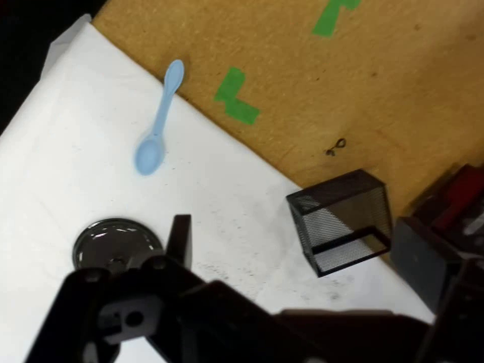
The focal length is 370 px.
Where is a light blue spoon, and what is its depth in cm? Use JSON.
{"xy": [150, 152], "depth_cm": 45.9}
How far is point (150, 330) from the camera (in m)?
0.116
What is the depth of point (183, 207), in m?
0.494
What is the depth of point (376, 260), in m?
0.563
